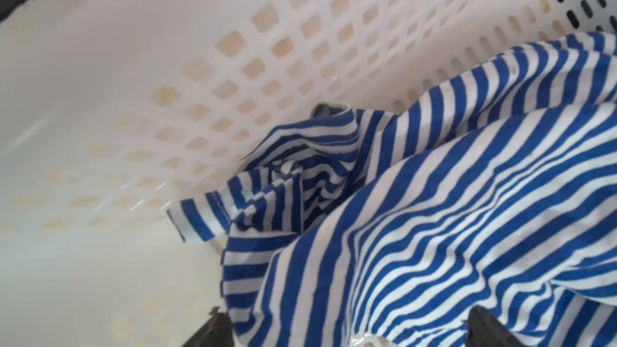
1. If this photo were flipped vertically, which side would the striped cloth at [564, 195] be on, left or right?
right
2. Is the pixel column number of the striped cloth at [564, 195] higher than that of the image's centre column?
yes
